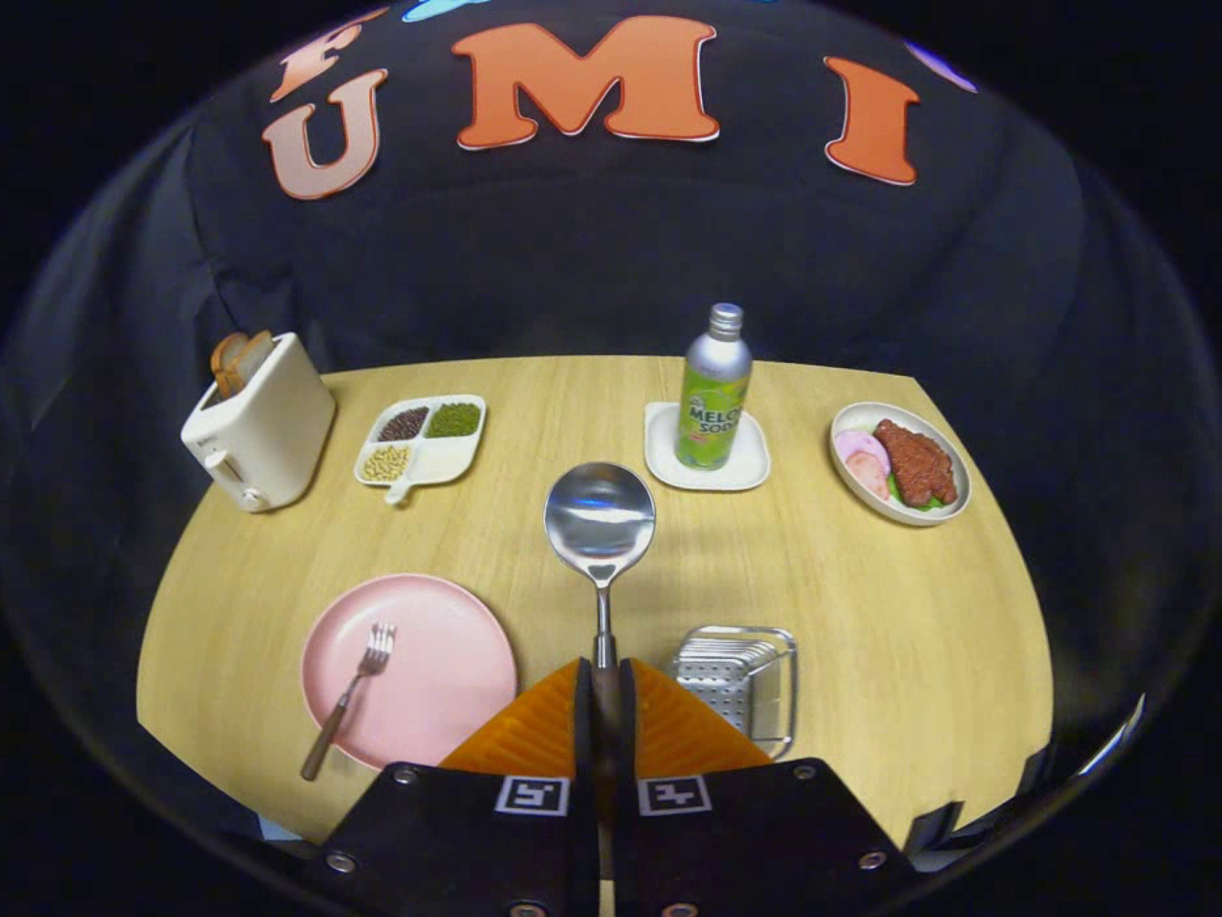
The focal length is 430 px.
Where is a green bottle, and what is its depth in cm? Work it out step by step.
Position in the image: (714, 389)
Edge pixels: (683, 383), (747, 390)
Apparent size = sqrt((747 - 683)^2 + (390 - 383)^2) = 64 px
Real size: about 5.6 cm
Distance from the camera = focal length * real size / apparent size = 430 * 5.6 / 64 = 37.6 cm
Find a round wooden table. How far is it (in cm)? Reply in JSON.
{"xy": [910, 629], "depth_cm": 30.3}
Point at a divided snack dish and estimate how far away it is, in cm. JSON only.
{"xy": [426, 438], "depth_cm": 49.2}
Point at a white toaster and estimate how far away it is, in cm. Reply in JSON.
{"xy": [262, 426], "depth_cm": 36.3}
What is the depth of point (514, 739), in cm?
8.7
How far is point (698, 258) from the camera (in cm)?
52.1
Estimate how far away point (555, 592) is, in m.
0.367
